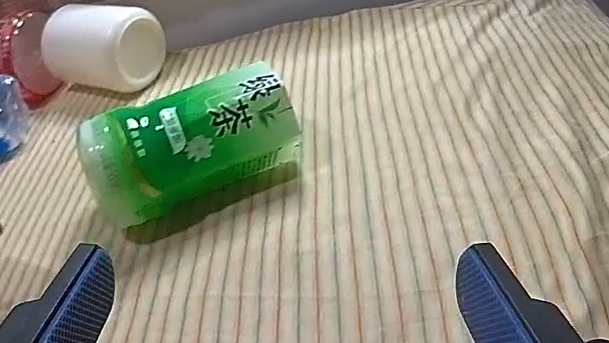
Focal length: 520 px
Physically, the green bottle is about 4.5 inches in length.
The green bottle has a width of 2.2 inches.
The physical width of the white cup comes out to 2.7 inches.
